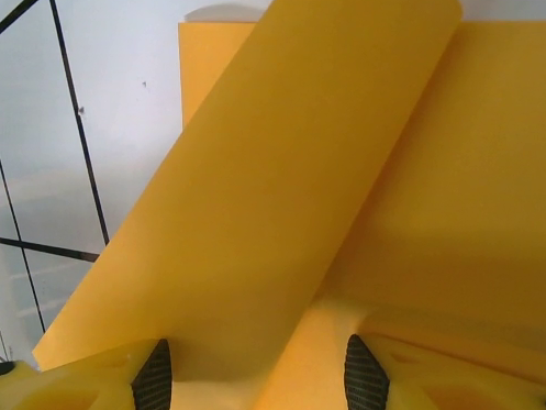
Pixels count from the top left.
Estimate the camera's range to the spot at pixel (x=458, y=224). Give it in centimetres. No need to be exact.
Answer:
7 cm
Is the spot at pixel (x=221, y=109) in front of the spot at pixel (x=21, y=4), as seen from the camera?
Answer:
Yes
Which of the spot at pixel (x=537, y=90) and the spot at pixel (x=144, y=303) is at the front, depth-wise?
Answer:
The spot at pixel (x=537, y=90)
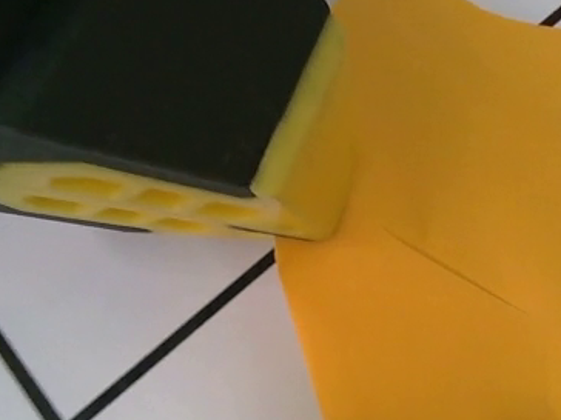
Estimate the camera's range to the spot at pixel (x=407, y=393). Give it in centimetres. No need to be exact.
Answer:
14 cm
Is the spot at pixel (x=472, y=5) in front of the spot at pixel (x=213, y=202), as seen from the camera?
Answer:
No
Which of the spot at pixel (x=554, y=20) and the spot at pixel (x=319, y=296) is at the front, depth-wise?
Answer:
The spot at pixel (x=319, y=296)
